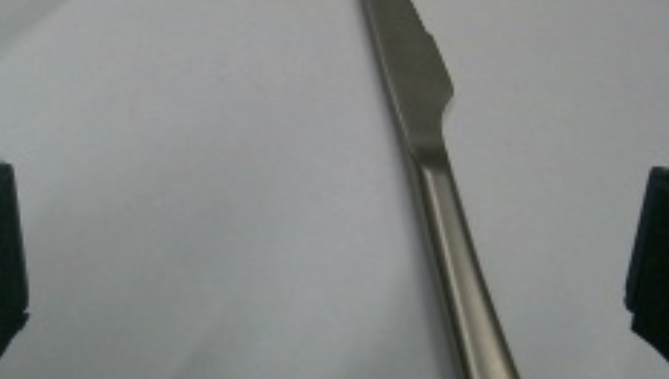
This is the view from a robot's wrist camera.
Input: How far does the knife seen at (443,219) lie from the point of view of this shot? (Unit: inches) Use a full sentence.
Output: Along the camera's viewing axis, the knife seen at (443,219) is 6.4 inches out.
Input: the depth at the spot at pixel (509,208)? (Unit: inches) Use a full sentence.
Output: The spot at pixel (509,208) is at a depth of 6.9 inches.
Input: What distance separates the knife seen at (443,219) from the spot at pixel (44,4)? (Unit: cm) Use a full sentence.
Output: The straight-line distance between the knife seen at (443,219) and the spot at pixel (44,4) is 14.1 centimetres.
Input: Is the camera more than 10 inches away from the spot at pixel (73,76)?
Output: Nope
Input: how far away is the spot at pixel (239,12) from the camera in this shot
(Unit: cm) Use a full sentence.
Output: The spot at pixel (239,12) sits 20.3 centimetres from the camera.
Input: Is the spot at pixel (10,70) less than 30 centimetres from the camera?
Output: Yep
